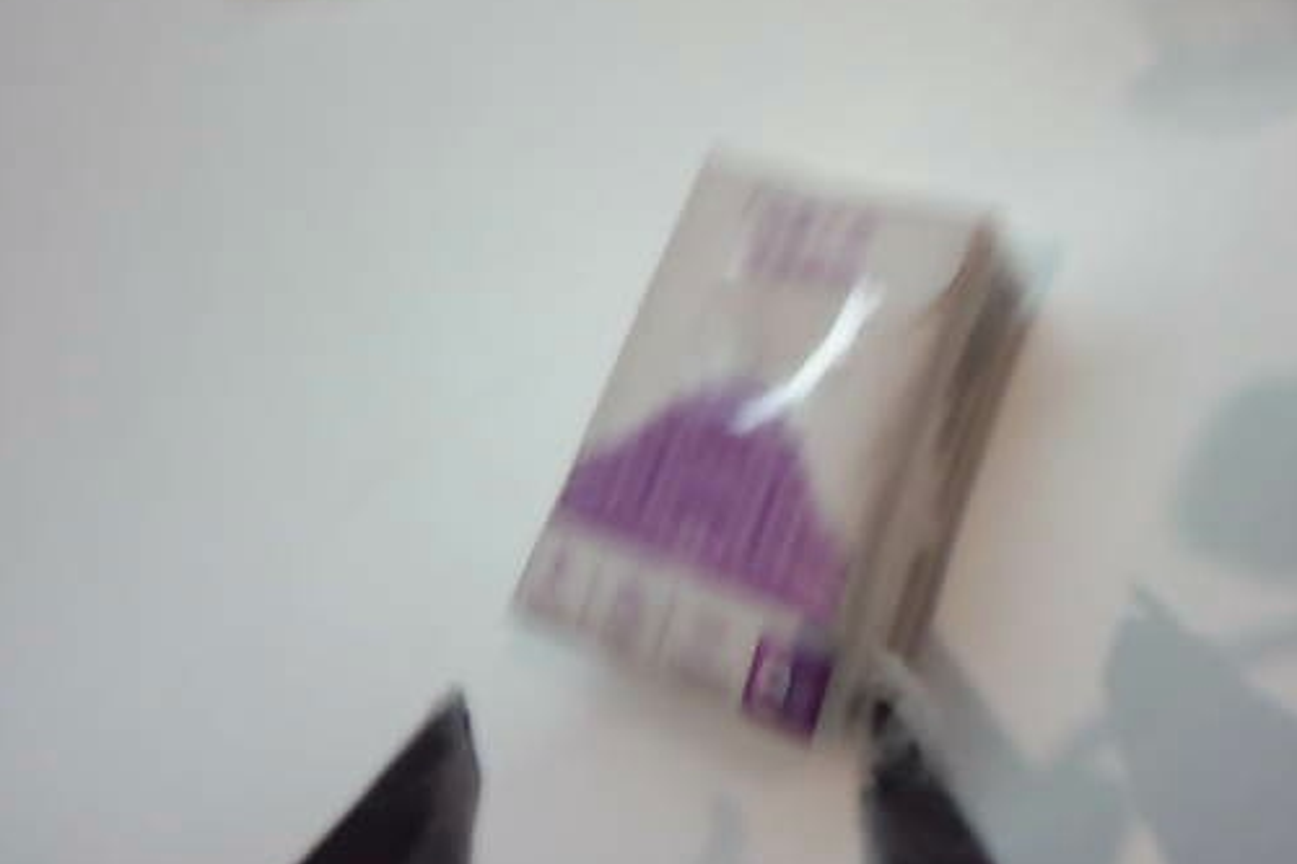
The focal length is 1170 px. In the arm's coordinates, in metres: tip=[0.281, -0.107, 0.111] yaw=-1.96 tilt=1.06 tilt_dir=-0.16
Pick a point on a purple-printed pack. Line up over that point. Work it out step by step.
Purple-printed pack: at (748, 533)
Where the gripper would land: (947, 837)
Gap right in the picture ≈ -0.016 m
Gap up in the picture ≈ 0.033 m
Picture right, in the arm's axes = (cos(yaw), sin(yaw)) = (cos(-1.96), sin(-1.96)) = (-0.379, -0.925)
Picture up, in the arm's axes = (-sin(yaw), cos(yaw)) = (0.925, -0.379)
Move = gap right × picture right + gap up × picture up = -0.016 × (-0.379, -0.925) + 0.033 × (0.925, -0.379) = (0.037, 0.002) m
Target = tip + move = (0.281, -0.107) + (0.037, 0.002) = (0.318, -0.105) m
Length of the move = √(0.037² + 0.002²) = 0.037 m
Lined up before moving (within 0.02 m)? 0.037 ≥ 0.02, so no
